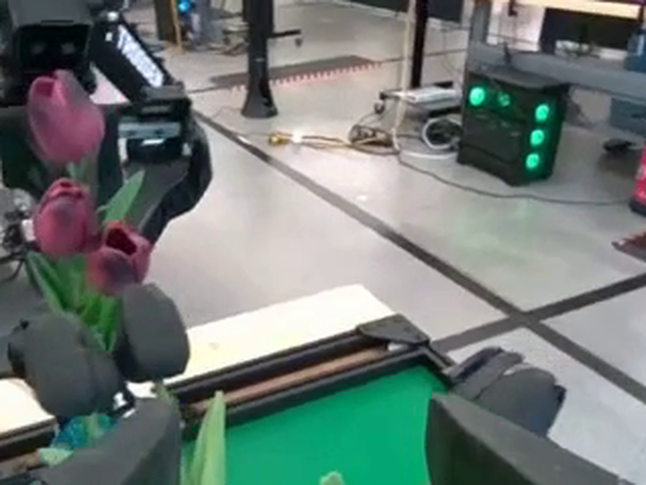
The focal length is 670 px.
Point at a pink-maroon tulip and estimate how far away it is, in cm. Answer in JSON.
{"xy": [66, 223], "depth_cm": 33.5}
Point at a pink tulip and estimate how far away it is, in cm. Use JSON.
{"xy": [66, 121], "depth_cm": 37.6}
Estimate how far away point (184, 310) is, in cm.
243.9
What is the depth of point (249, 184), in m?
3.459
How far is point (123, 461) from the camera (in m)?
0.081
